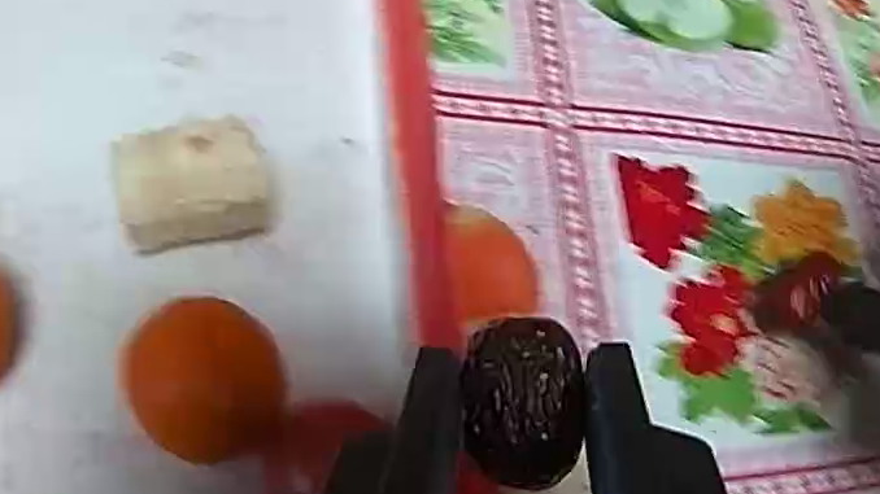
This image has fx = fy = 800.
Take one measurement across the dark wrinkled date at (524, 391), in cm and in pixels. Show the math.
Actual size ≈ 2.7 cm
Edge pixels: (521, 318), (529, 490)
Apparent size = √((529 - 521)² + (490 - 318)²) = 172 px
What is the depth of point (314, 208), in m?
0.209
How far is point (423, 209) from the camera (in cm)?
19.5
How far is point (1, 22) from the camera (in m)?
0.210
